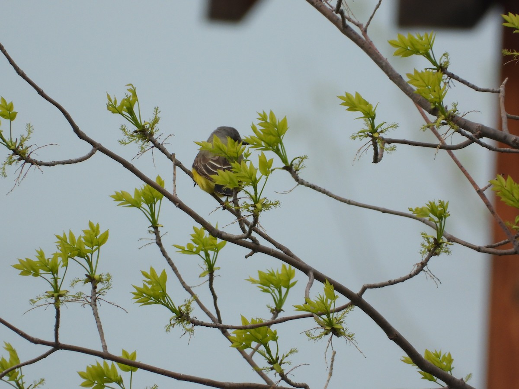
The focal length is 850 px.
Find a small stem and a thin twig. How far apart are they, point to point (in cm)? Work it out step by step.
Small stem: at (97, 315), depth: about 140.3 cm
Thin twig: at (397, 213), depth: about 143.9 cm
Offset in the image plane: about 53.0 cm
Depth offset = 143.9 - 140.3 = 3.6 cm
Total distance = sqrt(offset in the image plane^2 + depth offset^2) = sqrt(53.0^2 + 3.6^2) = 53.1 cm
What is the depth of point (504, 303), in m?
1.61
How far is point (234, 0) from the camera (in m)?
1.73
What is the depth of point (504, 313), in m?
1.61
